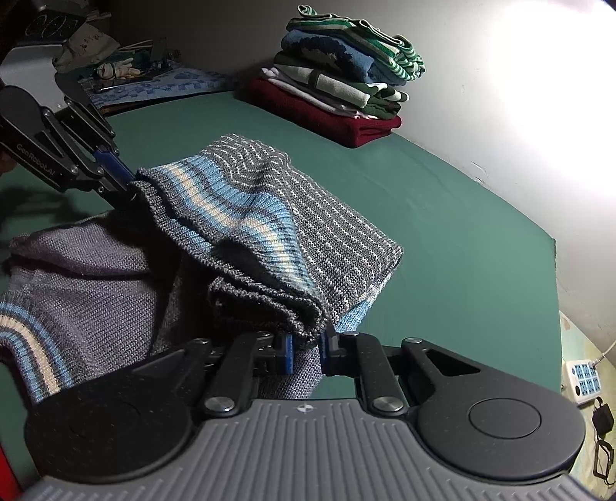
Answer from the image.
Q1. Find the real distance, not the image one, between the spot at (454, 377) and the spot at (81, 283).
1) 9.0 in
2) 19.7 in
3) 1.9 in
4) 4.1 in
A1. 1

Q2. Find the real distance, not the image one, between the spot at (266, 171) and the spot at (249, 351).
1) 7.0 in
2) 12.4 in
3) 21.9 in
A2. 1

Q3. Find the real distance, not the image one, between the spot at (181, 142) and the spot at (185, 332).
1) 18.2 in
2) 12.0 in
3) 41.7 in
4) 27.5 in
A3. 2

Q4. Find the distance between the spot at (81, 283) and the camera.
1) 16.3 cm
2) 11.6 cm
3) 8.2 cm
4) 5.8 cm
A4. 1

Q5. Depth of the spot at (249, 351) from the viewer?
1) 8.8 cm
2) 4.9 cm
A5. 1

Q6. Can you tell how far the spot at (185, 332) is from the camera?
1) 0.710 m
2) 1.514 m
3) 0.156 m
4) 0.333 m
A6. 3

